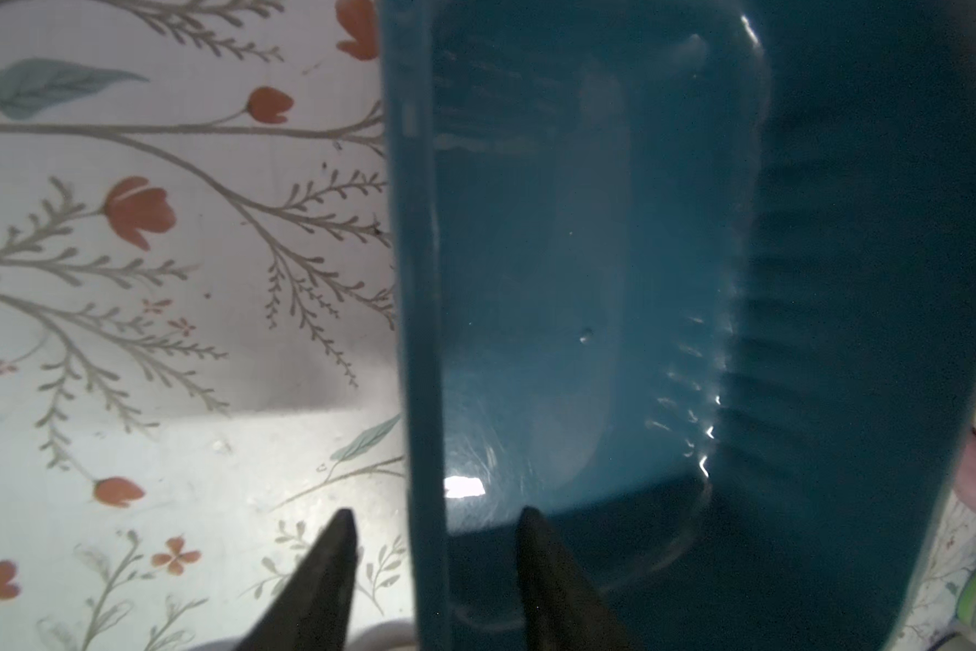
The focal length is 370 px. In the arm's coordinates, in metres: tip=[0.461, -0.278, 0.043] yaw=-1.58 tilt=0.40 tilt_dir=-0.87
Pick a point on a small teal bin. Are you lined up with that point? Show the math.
Small teal bin: at (693, 183)
Spot straight below the gripper: (411, 448)
Offset right in the picture ≈ 0.109 m
Offset up in the picture ≈ 0.086 m
Picture right, in the arm's axes = (cos(yaw), sin(yaw)) = (cos(-1.58), sin(-1.58)) = (-0.009, -1.000)
Picture up, in the arm's axes = (-sin(yaw), cos(yaw)) = (1.000, -0.009)
Move = offset right × picture right + offset up × picture up = 0.109 × (-0.009, -1.000) + 0.086 × (1.000, -0.009) = (0.085, -0.110) m
Target = tip + move = (0.461, -0.278) + (0.085, -0.110) = (0.546, -0.388) m
Distance to move = √(0.085² + (-0.110)²) = 0.139 m
Lined up (within 0.02 m)? 0.139 ≥ 0.02, so no
